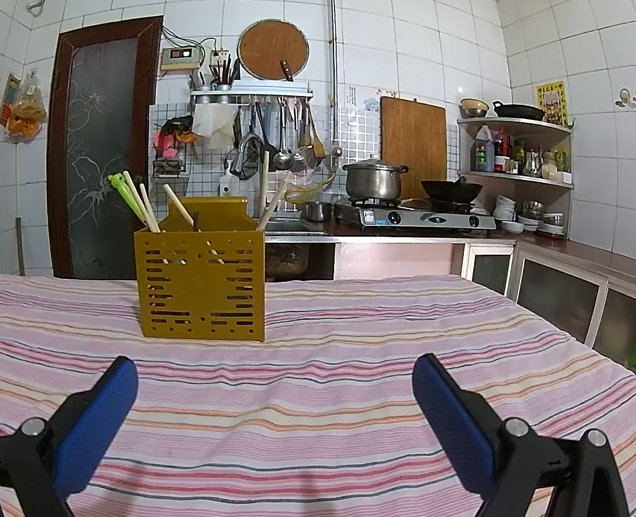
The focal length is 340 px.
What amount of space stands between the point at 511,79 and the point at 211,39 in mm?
2019

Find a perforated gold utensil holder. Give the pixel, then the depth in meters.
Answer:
[200,282], 0.365 meters

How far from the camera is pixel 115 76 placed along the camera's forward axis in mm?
1360

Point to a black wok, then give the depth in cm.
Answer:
(450, 190), 146.4 cm

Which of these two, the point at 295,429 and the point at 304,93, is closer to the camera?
the point at 295,429

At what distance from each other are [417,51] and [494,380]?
201.1 centimetres

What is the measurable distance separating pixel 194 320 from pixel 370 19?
6.465 ft

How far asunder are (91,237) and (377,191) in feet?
4.87

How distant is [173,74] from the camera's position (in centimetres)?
142.1

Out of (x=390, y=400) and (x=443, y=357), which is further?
(x=443, y=357)

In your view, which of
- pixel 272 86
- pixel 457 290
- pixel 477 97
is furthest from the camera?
pixel 477 97

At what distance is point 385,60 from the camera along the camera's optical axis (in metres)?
1.67

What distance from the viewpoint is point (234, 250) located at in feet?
1.20

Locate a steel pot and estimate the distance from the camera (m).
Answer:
(373,180), 1.370 m

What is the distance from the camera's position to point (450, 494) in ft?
0.55

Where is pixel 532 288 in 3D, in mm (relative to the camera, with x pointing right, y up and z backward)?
(1012, -138, -1342)

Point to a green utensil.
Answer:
(128, 198)

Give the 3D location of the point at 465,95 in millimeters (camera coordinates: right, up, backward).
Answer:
(980, 1026, -1833)

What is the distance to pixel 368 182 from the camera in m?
1.38

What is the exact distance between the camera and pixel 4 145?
3.755 feet

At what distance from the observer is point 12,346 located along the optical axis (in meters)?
0.27
